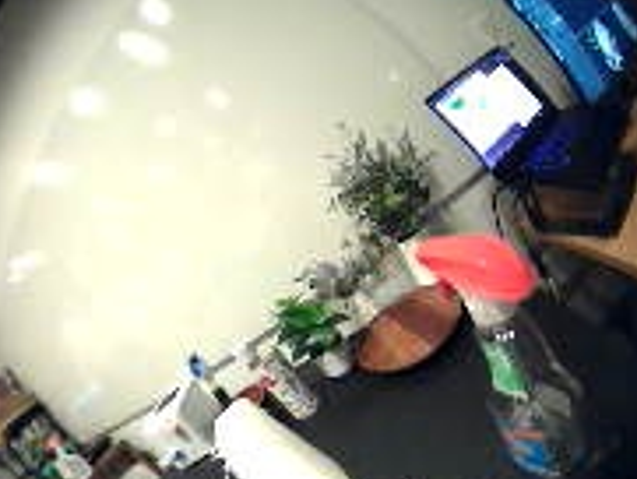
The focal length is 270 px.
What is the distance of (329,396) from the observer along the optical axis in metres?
0.567

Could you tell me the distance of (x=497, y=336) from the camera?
6.42 inches

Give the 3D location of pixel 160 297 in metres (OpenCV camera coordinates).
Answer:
(-0.593, 0.213, 0.874)

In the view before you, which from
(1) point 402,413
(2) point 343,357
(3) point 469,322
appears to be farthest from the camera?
(2) point 343,357

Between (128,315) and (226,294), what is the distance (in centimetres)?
50.2

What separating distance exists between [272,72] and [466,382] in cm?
87.8

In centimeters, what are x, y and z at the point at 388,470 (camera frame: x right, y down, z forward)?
(12.2, 32.5, 30.3)

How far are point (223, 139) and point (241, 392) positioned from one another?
2.504 feet

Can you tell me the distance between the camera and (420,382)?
0.439 meters

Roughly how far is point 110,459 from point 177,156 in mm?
1546

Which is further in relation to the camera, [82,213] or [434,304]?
[82,213]

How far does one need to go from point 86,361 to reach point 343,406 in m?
1.375

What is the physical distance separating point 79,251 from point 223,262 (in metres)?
0.734

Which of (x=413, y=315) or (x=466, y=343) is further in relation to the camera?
(x=413, y=315)

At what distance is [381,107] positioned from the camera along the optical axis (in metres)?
0.720

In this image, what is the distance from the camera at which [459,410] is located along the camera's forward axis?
1.090 ft

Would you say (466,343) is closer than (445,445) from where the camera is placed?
No

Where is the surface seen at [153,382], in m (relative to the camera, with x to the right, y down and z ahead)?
(-0.729, 0.644, 0.941)

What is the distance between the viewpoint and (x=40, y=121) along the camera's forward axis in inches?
32.68

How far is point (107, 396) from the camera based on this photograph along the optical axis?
38.81 inches

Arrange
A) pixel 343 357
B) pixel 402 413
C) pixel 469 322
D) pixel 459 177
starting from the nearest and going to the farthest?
1. pixel 402 413
2. pixel 469 322
3. pixel 343 357
4. pixel 459 177

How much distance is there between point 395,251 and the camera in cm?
78.1

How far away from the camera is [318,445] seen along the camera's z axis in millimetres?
430
